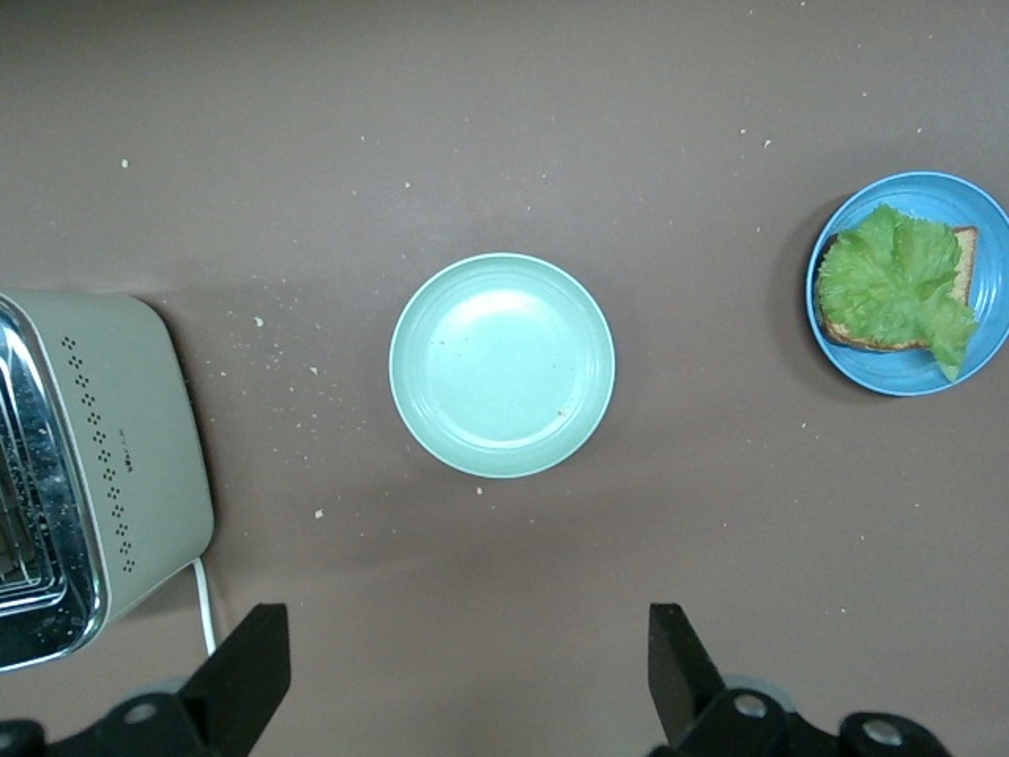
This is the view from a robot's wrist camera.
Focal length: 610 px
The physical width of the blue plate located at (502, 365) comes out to 19.8 centimetres.
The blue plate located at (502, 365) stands 1.9 centimetres high.
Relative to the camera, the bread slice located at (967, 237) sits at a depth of 54.1 centimetres.
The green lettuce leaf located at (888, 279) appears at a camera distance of 52.9 centimetres.
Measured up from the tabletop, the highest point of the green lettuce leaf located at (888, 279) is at 4.4 centimetres.
